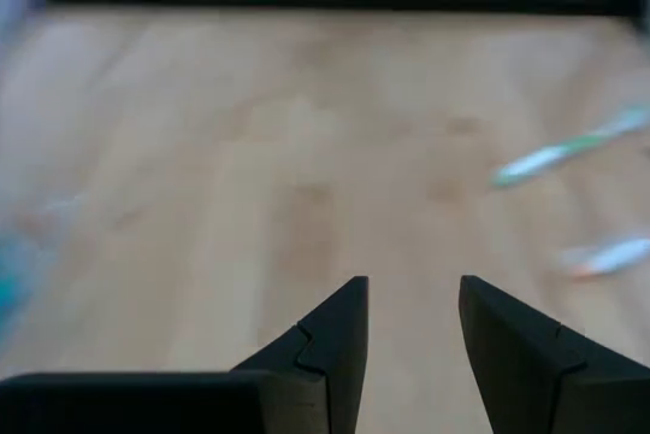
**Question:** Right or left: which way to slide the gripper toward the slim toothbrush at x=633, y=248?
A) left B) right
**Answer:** B

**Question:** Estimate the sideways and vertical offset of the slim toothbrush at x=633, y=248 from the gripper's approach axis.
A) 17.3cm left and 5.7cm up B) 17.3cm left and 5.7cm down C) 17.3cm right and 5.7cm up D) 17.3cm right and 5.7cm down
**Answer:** D

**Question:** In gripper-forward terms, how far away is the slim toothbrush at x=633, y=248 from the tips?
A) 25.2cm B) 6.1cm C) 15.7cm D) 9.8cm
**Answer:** C

